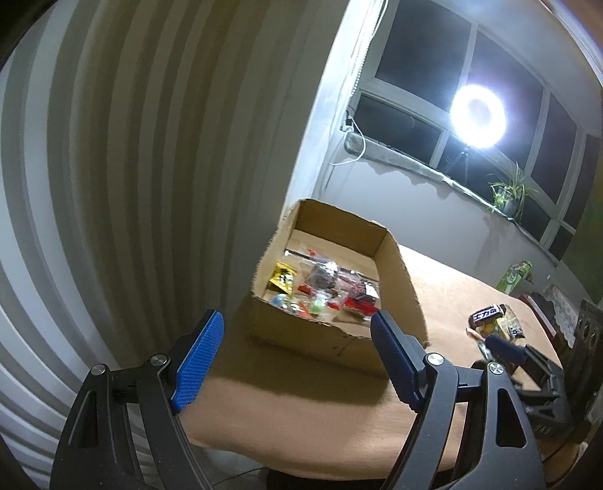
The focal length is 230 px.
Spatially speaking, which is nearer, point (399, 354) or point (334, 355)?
point (399, 354)

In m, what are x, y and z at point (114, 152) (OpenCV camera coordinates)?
(-0.152, -0.081, 0.134)

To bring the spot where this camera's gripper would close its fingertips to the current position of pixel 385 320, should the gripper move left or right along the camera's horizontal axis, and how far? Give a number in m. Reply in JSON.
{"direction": "right", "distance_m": 0.040}

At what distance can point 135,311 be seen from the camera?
233 millimetres

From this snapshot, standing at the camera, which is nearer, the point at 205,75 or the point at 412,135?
the point at 205,75

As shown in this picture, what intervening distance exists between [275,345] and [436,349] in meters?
0.213

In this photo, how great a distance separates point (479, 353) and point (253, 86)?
472mm

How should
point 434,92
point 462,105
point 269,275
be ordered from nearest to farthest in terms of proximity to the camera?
point 269,275 < point 462,105 < point 434,92

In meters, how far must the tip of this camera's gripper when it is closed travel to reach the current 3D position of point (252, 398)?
0.095

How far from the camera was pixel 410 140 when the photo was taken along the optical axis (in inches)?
53.30

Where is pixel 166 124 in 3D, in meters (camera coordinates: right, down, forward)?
(-0.132, -0.127, 0.180)

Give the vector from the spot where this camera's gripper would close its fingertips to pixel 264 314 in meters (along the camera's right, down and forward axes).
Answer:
(-0.024, 0.012, 0.034)

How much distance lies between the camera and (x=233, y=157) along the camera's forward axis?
23.2 centimetres

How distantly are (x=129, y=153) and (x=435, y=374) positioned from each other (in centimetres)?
25.2

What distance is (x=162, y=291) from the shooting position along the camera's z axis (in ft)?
0.963

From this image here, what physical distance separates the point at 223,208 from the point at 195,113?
0.394 ft

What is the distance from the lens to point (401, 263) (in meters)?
0.296

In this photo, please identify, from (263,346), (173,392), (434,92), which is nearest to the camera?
(173,392)

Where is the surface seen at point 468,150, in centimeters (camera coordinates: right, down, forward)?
(74.0, -43.6, 72.9)

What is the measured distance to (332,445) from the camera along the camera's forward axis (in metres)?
0.133

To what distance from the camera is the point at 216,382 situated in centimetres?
15.9

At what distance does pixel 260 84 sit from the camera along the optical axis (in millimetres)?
187

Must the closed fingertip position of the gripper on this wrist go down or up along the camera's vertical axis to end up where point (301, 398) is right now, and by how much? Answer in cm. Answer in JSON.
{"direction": "down", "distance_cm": 8.9}

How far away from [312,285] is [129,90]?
280mm

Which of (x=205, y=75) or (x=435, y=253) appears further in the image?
(x=435, y=253)

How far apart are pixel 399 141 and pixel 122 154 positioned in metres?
1.657

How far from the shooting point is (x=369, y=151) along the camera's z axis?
0.772 metres
